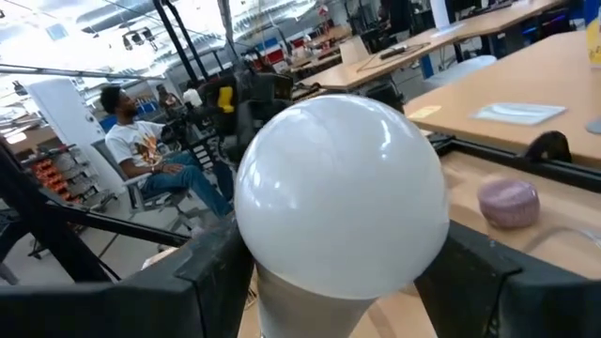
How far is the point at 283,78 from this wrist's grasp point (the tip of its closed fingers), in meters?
0.36

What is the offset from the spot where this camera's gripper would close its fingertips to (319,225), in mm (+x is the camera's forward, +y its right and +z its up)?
(-39, -6, 5)

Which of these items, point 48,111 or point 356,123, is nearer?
point 356,123

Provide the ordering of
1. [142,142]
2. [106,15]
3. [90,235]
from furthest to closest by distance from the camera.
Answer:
[106,15], [90,235], [142,142]

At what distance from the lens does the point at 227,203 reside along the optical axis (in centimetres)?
243.6

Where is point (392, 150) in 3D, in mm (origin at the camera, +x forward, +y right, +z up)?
(73, 22, 4)

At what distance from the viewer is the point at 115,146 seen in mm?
2326

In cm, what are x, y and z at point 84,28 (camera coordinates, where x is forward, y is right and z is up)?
(420.2, -300.1, 191.9)

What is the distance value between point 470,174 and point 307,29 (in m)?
4.87

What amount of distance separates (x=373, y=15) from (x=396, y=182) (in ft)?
17.32

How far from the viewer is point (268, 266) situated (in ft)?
0.25

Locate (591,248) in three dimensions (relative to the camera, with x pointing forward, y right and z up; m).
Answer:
(0.303, 0.294, -0.083)

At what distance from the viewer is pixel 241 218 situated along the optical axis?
0.08 metres

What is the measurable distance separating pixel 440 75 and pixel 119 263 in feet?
9.72

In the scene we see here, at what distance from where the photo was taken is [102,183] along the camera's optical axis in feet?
14.70

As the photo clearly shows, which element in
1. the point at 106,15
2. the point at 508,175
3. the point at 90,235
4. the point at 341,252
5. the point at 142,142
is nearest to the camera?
the point at 341,252

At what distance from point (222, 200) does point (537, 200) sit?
224.6cm

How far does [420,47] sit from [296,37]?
3215mm

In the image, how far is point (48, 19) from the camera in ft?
13.15

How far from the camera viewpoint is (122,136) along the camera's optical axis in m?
2.35

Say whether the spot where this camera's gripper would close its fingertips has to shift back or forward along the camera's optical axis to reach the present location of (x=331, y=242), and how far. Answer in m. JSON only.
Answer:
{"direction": "back", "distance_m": 0.039}

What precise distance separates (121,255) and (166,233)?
276.8 centimetres

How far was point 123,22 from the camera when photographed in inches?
172.39

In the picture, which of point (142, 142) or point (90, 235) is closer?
point (142, 142)

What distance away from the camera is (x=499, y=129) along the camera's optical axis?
617mm

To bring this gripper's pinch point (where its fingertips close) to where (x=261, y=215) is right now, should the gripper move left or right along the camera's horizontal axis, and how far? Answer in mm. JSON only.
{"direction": "left", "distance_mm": 20}

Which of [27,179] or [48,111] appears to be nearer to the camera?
[27,179]
